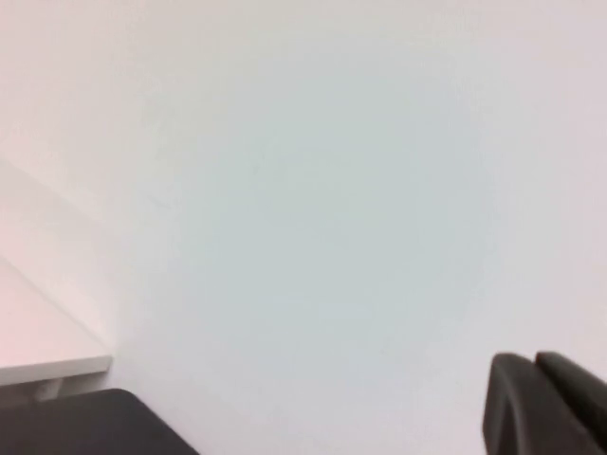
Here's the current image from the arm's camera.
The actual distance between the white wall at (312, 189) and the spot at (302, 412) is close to 279 millimetres.
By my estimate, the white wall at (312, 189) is 686 millimetres from the camera.
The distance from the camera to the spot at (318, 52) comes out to 665 millimetres.
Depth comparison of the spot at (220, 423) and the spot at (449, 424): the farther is the spot at (220, 423).
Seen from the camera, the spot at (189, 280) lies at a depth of 827 millimetres.
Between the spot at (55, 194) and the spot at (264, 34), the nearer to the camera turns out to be the spot at (264, 34).
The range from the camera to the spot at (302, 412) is 720 millimetres.
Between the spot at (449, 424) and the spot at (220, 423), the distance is 340 millimetres.
